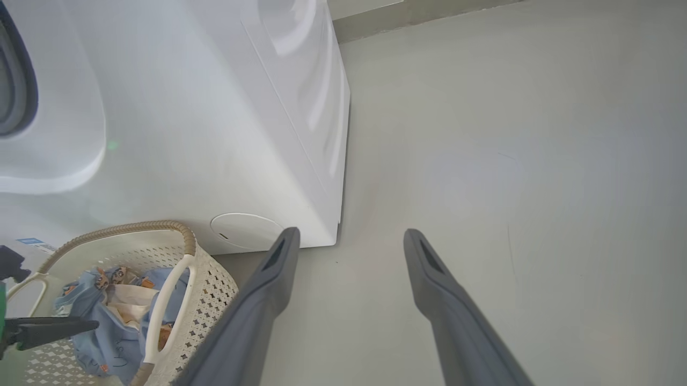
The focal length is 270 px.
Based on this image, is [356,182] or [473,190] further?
[356,182]

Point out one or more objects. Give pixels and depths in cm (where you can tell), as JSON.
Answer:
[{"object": "basket", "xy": [209, 284], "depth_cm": 30.7}, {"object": "washing machine", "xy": [214, 134], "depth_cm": 22.3}, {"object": "dark curved band", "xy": [16, 80]}, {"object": "skirting strip", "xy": [418, 16], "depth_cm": 72.8}, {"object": "round white cover", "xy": [244, 231], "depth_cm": 34.6}]

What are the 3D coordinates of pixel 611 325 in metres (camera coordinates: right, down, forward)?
(0.263, 0.133, 0.250)

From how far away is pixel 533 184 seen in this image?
367 millimetres

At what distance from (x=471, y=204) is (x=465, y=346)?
13.69 inches

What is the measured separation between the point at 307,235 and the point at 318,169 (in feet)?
0.284

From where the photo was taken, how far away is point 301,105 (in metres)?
0.299

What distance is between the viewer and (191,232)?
0.310 m

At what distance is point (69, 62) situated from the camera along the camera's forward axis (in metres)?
0.190

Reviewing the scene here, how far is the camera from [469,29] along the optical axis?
2.187 feet

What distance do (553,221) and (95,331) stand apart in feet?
1.926

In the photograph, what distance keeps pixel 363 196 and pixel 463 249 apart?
167 millimetres

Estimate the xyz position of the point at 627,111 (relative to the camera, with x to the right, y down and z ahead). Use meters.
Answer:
(0.437, -0.122, 0.394)

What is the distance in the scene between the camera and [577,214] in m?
0.325

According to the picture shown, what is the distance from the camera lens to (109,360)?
0.314 meters

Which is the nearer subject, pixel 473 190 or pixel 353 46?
pixel 473 190

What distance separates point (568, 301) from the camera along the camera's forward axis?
0.274 meters
